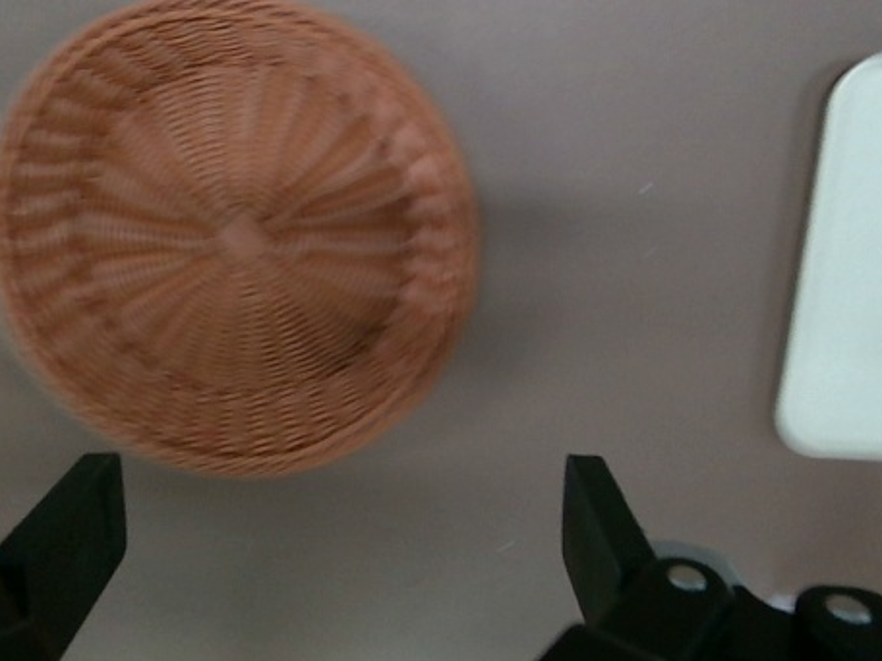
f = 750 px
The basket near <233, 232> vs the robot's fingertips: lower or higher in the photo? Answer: higher
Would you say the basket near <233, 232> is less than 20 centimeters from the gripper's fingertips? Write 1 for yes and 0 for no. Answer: 0
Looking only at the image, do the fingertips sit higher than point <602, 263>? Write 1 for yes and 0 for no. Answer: 0
